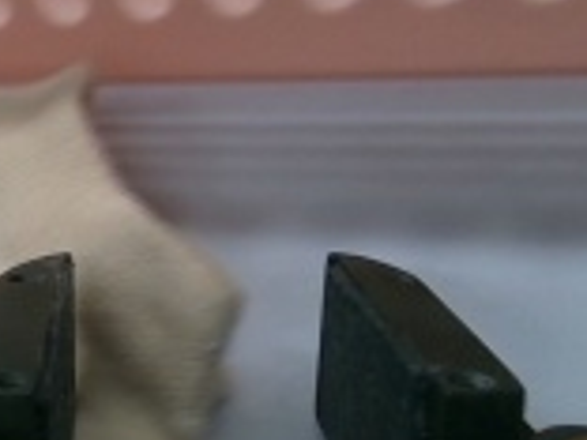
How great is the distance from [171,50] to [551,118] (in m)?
0.063

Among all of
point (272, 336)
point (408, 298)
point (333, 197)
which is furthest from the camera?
point (333, 197)

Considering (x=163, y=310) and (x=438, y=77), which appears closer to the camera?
(x=163, y=310)

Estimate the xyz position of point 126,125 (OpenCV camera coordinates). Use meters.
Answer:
(-0.031, -0.017, 0.150)

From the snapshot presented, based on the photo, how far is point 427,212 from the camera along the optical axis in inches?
5.16

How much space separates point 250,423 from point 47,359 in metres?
0.040

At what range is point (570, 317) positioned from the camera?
4.66 inches

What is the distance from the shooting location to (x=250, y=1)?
0.133 meters

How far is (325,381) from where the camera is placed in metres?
0.105

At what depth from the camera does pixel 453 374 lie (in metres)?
0.074

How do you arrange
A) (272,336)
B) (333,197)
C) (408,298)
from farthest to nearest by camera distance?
(333,197)
(272,336)
(408,298)

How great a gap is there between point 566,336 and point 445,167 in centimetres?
3.3

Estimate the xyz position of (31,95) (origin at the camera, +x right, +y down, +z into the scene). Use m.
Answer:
(-0.049, -0.024, 0.150)

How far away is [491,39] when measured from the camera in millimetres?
136

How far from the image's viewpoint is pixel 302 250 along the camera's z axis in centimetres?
13.0

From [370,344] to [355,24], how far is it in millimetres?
68

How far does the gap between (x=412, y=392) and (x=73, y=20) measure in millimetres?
97

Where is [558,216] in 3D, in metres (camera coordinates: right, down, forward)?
(0.037, 0.000, 0.128)

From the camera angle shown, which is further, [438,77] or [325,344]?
[438,77]

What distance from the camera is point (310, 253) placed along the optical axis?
0.425 feet

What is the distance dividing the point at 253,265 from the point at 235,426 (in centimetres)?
3.1

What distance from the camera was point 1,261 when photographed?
0.120 metres
